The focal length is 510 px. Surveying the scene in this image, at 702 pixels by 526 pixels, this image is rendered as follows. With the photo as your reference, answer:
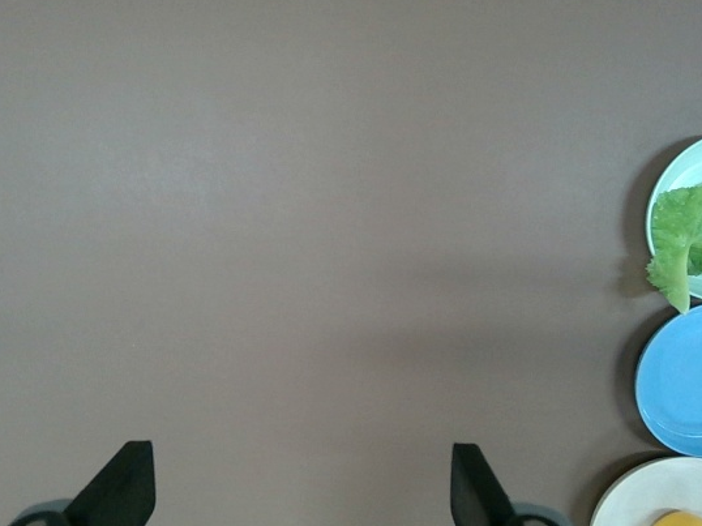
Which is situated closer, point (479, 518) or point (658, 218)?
point (479, 518)

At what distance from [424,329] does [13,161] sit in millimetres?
532

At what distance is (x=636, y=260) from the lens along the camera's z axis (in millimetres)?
630

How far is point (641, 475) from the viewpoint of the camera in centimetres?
63.8

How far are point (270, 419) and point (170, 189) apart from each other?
1.013 ft

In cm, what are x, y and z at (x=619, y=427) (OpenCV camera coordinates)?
(34.5, 21.2, 65.1)

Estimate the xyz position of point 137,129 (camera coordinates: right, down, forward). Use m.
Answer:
(-0.251, -0.156, 0.588)

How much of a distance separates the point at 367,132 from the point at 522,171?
191 millimetres

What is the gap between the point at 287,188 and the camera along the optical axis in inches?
23.72

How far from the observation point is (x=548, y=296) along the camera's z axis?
0.63 metres

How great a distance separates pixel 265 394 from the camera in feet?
2.06

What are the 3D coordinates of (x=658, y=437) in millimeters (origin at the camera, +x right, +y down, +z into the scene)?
(382, 218, 630)

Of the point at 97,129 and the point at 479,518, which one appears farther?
the point at 97,129

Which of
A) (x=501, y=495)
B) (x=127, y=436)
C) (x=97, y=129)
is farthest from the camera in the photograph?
(x=127, y=436)

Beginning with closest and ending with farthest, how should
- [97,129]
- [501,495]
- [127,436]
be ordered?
[501,495] < [97,129] < [127,436]

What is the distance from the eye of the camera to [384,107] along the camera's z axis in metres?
0.60

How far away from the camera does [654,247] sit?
606 millimetres

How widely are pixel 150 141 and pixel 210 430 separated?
1.186 feet

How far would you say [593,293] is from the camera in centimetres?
63.1

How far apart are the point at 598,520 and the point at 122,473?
0.70m

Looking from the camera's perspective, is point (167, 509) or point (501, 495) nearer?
point (501, 495)

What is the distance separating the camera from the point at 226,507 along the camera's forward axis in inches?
25.19

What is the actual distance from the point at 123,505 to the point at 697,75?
2.389 ft
